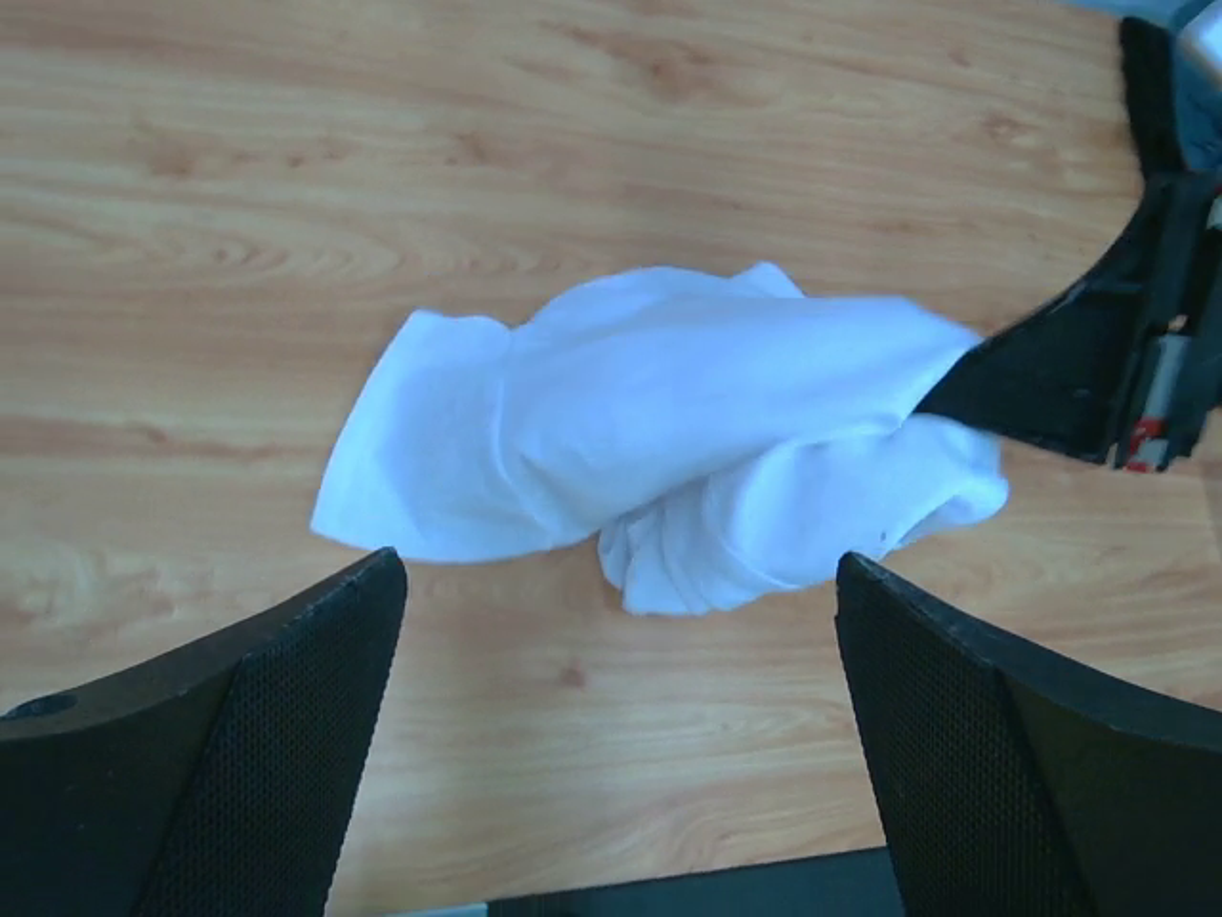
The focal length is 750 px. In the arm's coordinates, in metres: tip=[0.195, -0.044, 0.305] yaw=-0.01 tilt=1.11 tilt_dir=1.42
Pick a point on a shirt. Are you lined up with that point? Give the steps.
Shirt: pixel (650, 421)
Where the gripper would land, going straight down: (479, 612)
Offset right in the image ≈ 0.055 m
Offset up in the image ≈ 0.077 m
Image right, in the arm's axes = (cos(yaw), sin(yaw)) = (cos(-0.01), sin(-0.01)) = (1.000, -0.010)
Image up, in the arm's axes = (-sin(yaw), cos(yaw)) = (0.010, 1.000)
Move = offset right × image right + offset up × image up = 0.055 × (1.000, -0.010) + 0.077 × (0.010, 1.000) = (0.056, 0.076) m
New position = tip + move = (0.195, -0.044) + (0.056, 0.076) = (0.251, 0.032) m
Distance to move = √(0.056² + 0.076²) = 0.094 m
Lined up (within 0.02 m)? 0.094 ≥ 0.02, so no
